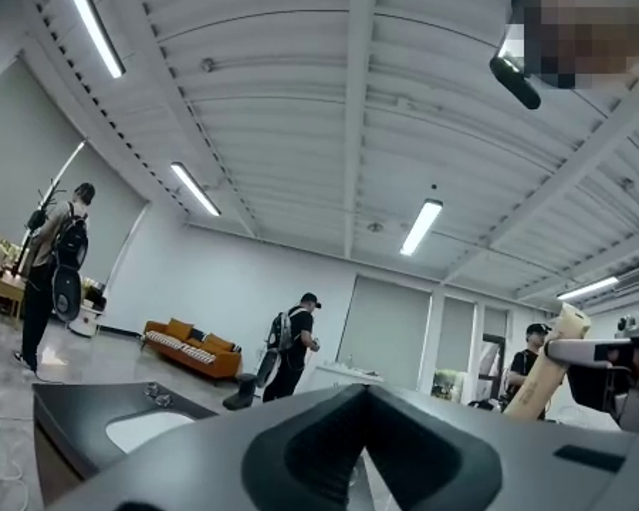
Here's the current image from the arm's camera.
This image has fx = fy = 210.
Guess how far the spot at (x=301, y=172) is from the lens. (in centimetres) Number only.
264
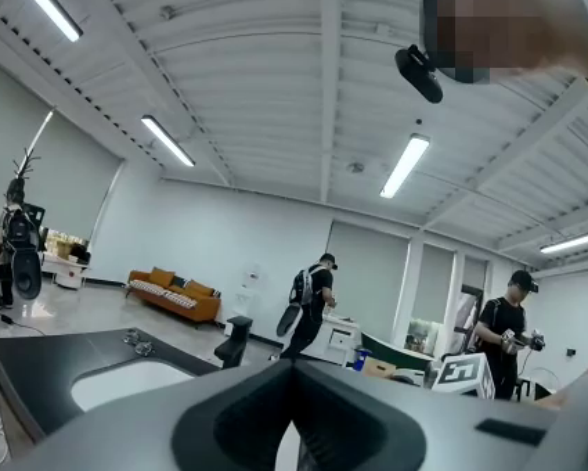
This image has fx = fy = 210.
Guess how far the spot at (x=436, y=291) is from the lens. (in centimetres) Number only.
348
